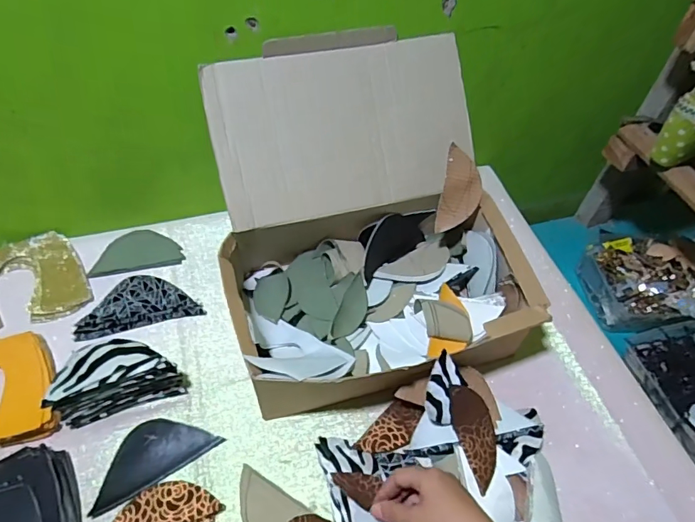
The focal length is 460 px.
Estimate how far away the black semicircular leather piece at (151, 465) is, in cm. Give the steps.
Endpoints: (88, 516), (221, 436)
True size ≈ 16.3 cm
Apparent size = sqrt((221 - 88)^2 + (516 - 436)^2) = 155 px
Depth = focal length * true size / apparent size = 460 * 16.3 / 155 = 48.4 cm
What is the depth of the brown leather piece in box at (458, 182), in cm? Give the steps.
Endpoints: (454, 142), (436, 233)
True size ≈ 11.9 cm
Apparent size = sqrt((454 - 436)^2 + (233 - 142)^2) = 93 px
Depth = focal length * true size / apparent size = 460 * 11.9 / 93 = 58.9 cm
